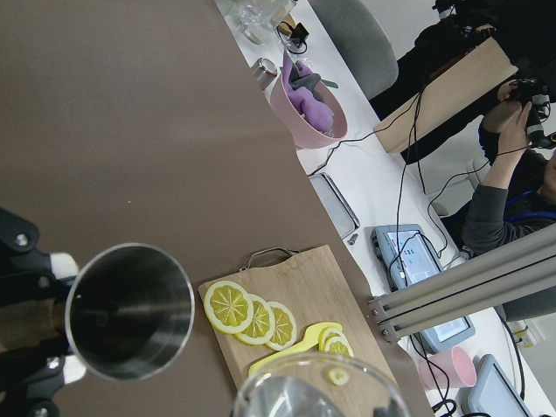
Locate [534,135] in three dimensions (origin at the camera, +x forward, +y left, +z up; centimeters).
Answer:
(105.7, -67.4, 19.3)

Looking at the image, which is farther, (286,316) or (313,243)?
(313,243)

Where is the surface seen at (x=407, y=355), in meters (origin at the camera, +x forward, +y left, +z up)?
(0.625, -0.201, -0.227)

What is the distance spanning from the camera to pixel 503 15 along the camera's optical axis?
38.80 inches

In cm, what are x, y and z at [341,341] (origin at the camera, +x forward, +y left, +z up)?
(51.7, -8.1, -17.0)

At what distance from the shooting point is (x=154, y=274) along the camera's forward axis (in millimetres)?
184

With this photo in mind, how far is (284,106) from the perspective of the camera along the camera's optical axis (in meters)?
0.806

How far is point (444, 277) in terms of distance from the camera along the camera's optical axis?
54.7cm

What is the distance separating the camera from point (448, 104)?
1111 mm

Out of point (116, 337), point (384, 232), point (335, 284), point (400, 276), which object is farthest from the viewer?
point (384, 232)

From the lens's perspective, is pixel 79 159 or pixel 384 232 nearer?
pixel 79 159

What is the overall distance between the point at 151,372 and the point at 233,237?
0.371 metres

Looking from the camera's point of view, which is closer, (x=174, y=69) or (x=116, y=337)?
(x=116, y=337)

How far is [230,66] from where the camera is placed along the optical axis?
28.18 inches

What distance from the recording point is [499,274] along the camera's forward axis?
499 millimetres

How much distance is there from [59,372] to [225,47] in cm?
68.8

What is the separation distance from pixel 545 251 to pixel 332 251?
0.935 ft

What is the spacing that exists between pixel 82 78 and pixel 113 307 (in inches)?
15.11

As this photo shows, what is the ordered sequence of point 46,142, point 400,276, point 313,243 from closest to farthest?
point 46,142
point 313,243
point 400,276

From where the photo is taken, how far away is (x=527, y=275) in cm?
48.0

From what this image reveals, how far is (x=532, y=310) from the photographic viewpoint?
1.437m

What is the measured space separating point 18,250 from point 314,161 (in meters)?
0.822

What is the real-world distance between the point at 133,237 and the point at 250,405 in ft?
0.895
